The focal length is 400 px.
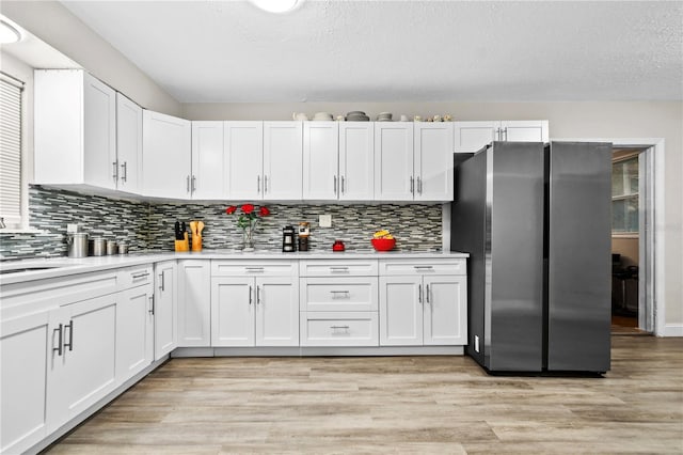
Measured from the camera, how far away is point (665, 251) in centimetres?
447

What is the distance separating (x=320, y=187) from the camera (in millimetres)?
3979

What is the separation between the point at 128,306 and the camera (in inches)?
106

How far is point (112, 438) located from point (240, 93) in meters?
3.22

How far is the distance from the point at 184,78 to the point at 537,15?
3000 millimetres

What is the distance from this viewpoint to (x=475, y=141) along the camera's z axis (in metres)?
4.04

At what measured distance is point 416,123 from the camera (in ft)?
13.1

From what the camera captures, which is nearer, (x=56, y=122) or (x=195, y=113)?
(x=56, y=122)

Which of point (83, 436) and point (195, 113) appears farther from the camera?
point (195, 113)

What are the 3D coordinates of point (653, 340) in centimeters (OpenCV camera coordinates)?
(333, 120, 425)

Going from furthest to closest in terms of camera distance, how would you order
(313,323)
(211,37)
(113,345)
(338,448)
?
(313,323)
(211,37)
(113,345)
(338,448)

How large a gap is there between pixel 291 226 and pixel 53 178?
2.10 meters

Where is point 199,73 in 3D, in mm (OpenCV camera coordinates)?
(-1298, -1405, 3629)

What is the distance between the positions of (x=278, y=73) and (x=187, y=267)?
1.94 meters

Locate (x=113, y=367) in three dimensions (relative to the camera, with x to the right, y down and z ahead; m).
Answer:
(-1.43, 0.88, 2.51)

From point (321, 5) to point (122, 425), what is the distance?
2.82 m

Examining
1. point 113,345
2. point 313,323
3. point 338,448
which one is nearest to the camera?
point 338,448

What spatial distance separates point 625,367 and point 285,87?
395 centimetres

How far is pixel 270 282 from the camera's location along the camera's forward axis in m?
3.63

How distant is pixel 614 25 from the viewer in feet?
9.20

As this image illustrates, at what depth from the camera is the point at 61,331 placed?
2.01m

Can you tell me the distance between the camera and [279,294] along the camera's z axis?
362cm

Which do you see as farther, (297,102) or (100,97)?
(297,102)
